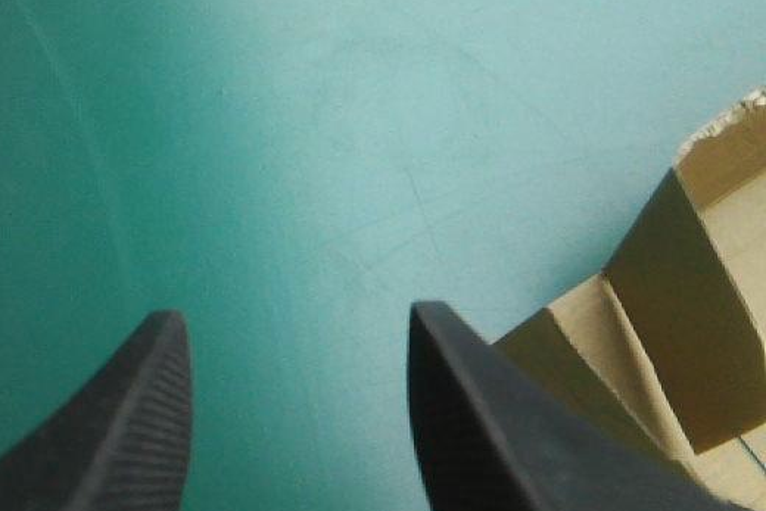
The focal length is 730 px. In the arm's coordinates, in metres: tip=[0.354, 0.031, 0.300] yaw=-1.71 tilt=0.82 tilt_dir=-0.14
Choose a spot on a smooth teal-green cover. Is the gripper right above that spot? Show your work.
Smooth teal-green cover: at (283, 96)
Where the gripper would land: (302, 463)
Error right in the image ≈ -0.003 m
Error up in the image ≈ 0.189 m
Image right, in the arm's axes = (cos(yaw), sin(yaw)) = (cos(-1.71), sin(-1.71)) = (-0.139, -0.990)
Image up, in the arm's axes = (-sin(yaw), cos(yaw)) = (0.990, -0.139)
Move = error right · image right + error up · image up = -0.003 · (-0.139, -0.990) + 0.189 · (0.990, -0.139) = (0.188, -0.023) m
Target = tip + move = (0.354, 0.031) + (0.188, -0.023) = (0.542, 0.008) m
Distance to move = √(0.188² + (-0.023)²) = 0.189 m
Lined up (within 0.02 m)? 0.189 ≥ 0.02, so no
